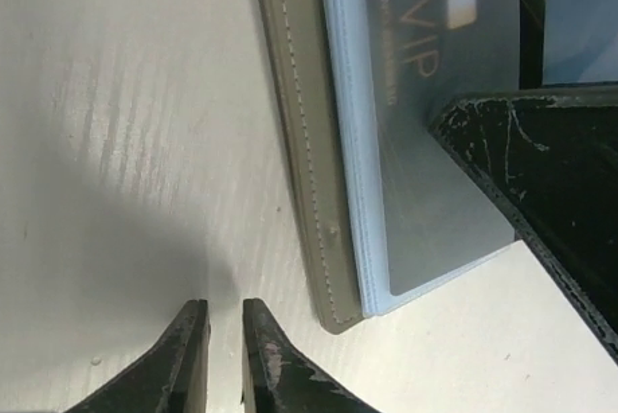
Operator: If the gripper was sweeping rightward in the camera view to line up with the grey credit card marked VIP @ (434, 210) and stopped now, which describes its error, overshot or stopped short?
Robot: stopped short
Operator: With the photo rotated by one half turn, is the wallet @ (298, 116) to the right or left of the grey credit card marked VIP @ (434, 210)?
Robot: right
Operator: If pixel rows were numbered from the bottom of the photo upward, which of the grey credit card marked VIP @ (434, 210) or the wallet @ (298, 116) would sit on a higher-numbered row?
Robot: the wallet
